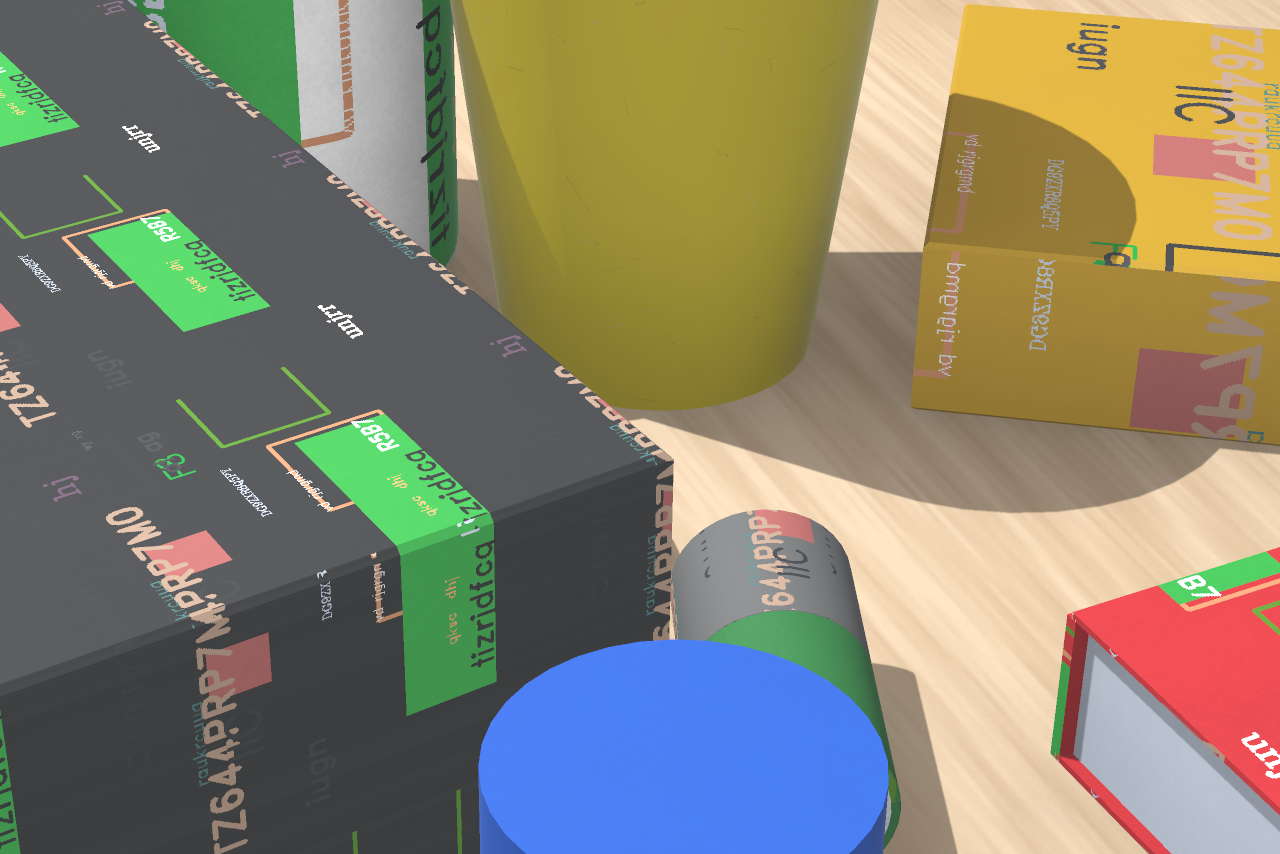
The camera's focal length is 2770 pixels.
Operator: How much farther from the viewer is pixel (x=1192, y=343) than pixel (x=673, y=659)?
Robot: 22.8 centimetres
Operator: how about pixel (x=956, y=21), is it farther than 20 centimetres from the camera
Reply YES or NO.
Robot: YES
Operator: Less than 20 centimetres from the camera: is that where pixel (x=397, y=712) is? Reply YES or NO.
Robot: NO
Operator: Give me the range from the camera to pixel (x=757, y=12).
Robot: 41.0 centimetres
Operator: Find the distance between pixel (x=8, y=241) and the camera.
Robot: 33.3 centimetres
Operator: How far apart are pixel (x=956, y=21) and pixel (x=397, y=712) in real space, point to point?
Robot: 33.0 centimetres
